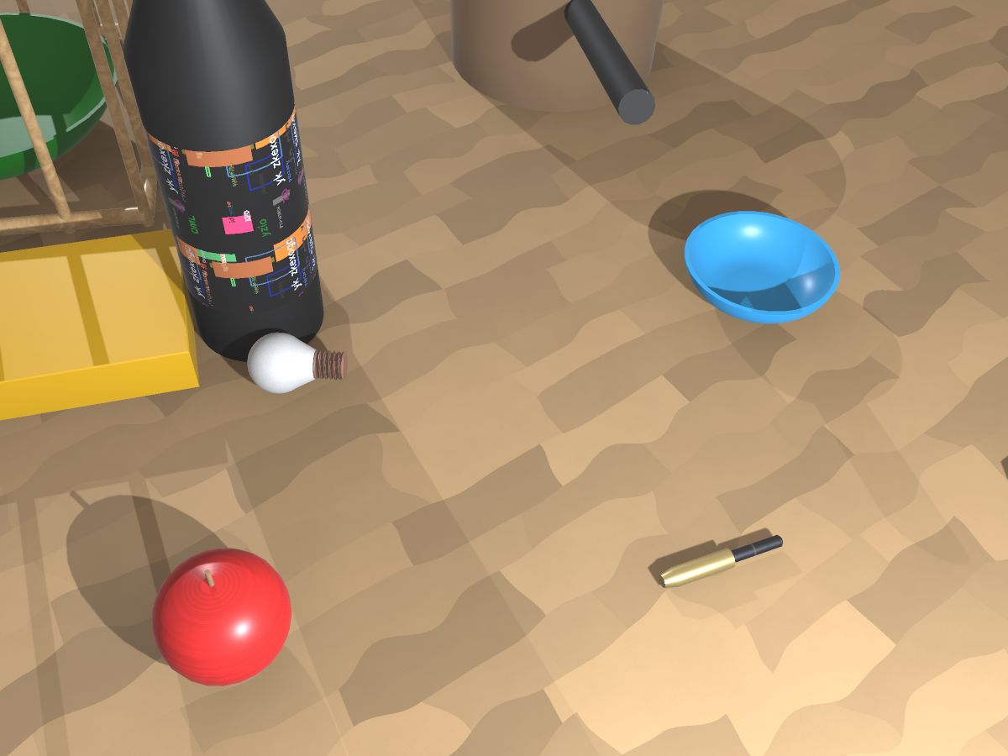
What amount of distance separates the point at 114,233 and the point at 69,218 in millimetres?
29

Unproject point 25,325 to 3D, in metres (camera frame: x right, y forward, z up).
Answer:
(-0.270, 0.574, 0.030)

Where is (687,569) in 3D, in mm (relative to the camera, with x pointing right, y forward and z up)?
(91, 506, -95)

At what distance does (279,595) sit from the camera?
454 millimetres

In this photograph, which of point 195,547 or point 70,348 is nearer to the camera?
point 195,547

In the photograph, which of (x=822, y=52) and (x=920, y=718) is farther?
(x=822, y=52)

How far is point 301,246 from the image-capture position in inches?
22.19

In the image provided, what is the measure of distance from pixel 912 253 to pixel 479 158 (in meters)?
0.308

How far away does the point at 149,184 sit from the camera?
2.261 feet

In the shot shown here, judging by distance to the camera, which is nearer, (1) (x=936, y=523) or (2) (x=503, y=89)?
(1) (x=936, y=523)

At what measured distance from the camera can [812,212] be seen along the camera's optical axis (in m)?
0.712

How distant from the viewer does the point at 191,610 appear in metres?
0.434

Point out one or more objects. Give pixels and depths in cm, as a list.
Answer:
- bowl (761, 266): 66.7 cm
- bulb (291, 363): 56.5 cm

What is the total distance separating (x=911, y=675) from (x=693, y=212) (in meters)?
0.346

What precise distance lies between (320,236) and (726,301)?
0.269 metres

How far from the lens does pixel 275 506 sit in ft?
1.755

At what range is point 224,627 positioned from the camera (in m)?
0.433

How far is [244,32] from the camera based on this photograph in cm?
46.4
